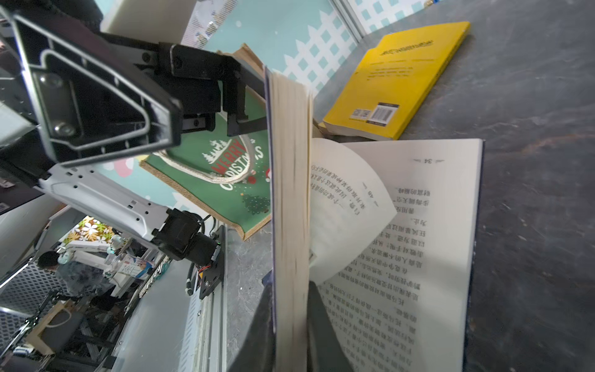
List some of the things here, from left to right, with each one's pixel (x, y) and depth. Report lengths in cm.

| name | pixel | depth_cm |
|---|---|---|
| green christmas gift bag | [244, 205] | 42.1 |
| yellow book | [393, 79] | 33.7 |

